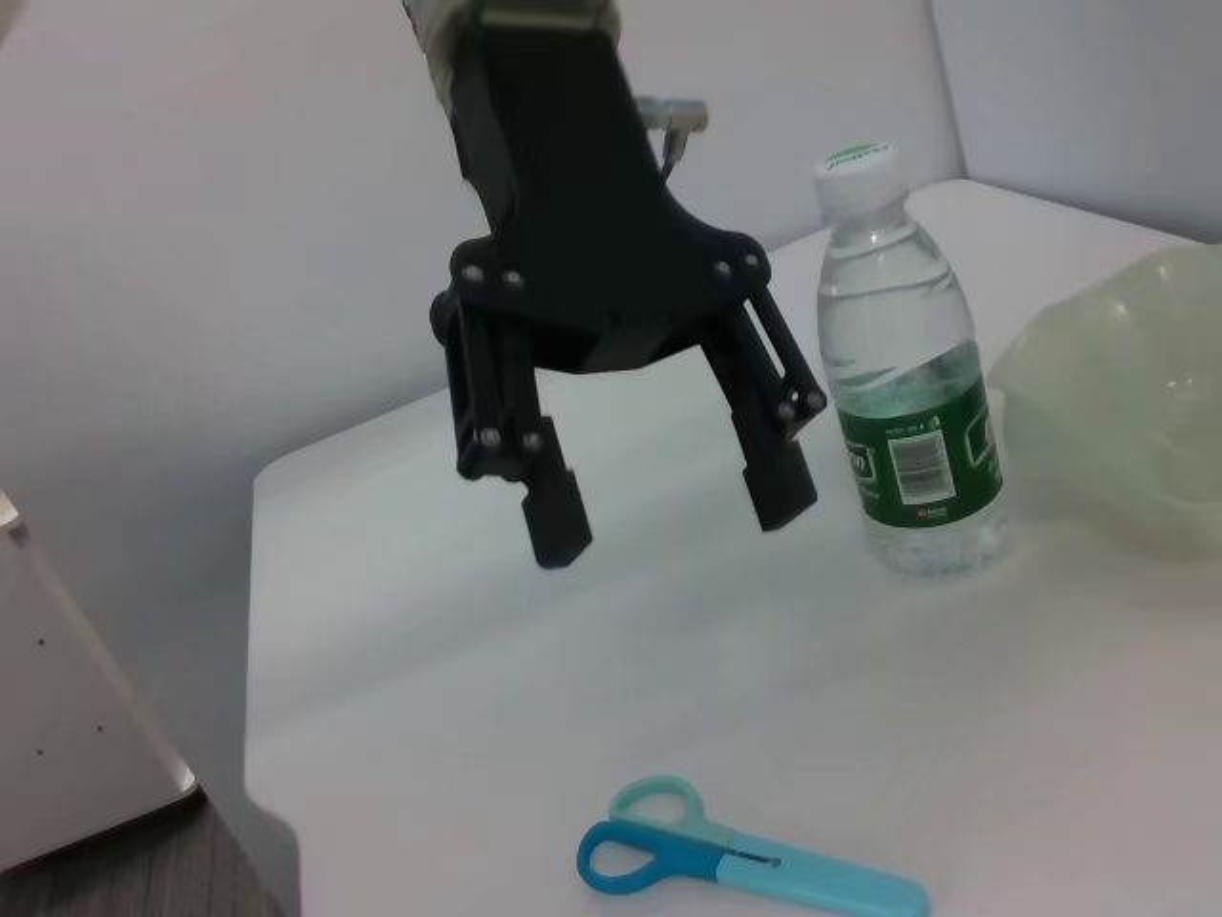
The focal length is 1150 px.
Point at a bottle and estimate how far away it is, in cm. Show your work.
Location: (907, 383)
Edges: (849, 149), (954, 572)
Span in pixels = √((954 - 849)² + (572 - 149)²) = 436 px
Actual span ≈ 17.9 cm
Depth = focal length · actual span / span in pixels = 1150 · 17.9 / 436 = 47.2 cm
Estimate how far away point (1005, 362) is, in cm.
51.9
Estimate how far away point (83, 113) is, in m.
0.787
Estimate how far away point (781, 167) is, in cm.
90.3
